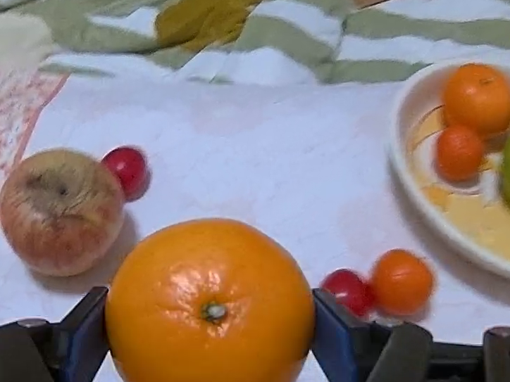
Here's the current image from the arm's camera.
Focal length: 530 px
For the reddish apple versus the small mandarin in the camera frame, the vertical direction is up.
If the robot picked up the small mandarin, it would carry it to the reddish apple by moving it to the left in the frame.
